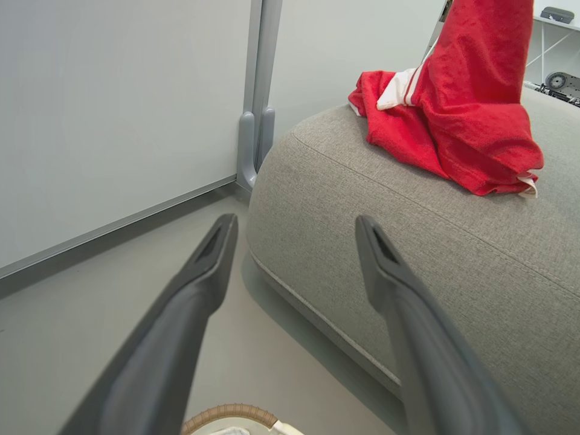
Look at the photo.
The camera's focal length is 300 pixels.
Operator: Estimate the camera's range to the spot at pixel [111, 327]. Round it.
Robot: roughly 47 cm
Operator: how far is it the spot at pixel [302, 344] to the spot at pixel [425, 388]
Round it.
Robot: roughly 49 cm
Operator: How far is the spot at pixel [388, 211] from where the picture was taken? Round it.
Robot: roughly 32 cm
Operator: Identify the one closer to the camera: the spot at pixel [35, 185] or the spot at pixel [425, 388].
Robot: the spot at pixel [425, 388]
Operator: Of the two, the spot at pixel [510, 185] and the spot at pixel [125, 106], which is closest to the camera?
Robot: the spot at pixel [510, 185]
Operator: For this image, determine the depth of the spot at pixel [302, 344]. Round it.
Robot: roughly 51 cm
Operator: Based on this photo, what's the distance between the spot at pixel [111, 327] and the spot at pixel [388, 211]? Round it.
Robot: roughly 46 cm
